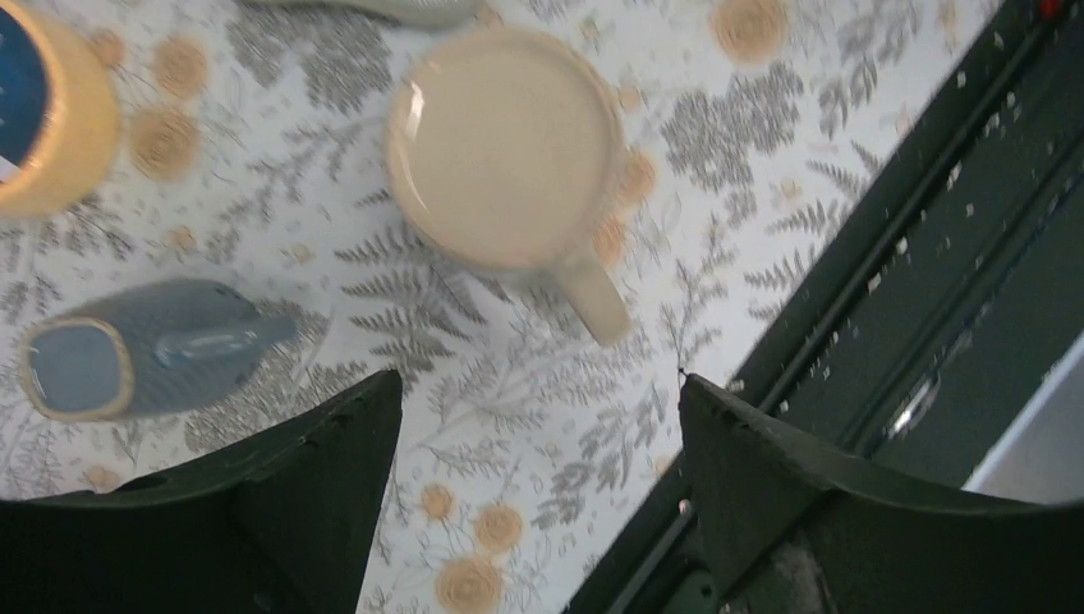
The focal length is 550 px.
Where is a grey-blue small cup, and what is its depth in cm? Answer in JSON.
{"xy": [141, 352], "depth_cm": 22.5}
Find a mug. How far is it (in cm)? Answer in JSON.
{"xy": [505, 147], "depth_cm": 16.3}
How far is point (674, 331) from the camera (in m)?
0.315
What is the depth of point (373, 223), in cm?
30.4
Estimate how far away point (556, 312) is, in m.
0.312
